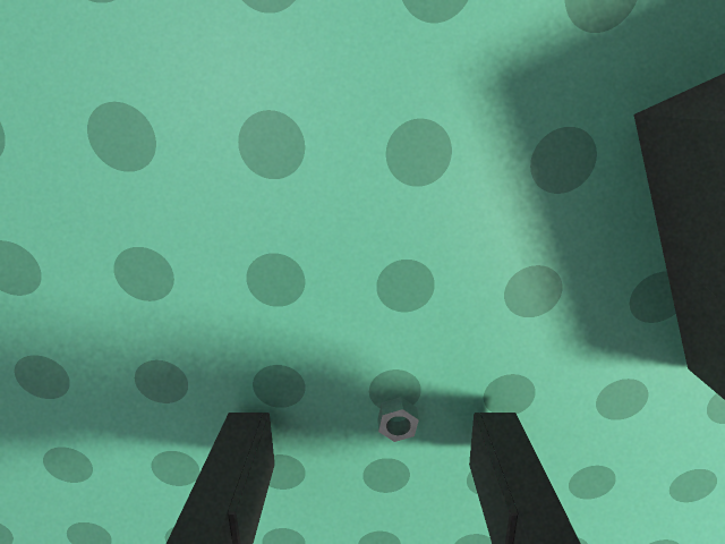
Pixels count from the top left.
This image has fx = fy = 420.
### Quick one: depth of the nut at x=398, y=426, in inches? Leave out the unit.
6.0

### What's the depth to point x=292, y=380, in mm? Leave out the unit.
148

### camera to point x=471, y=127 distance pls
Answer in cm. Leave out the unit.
11.6

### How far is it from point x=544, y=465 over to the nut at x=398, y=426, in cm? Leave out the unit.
6.2

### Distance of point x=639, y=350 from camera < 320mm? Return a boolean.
true

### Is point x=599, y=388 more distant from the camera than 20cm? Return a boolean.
false

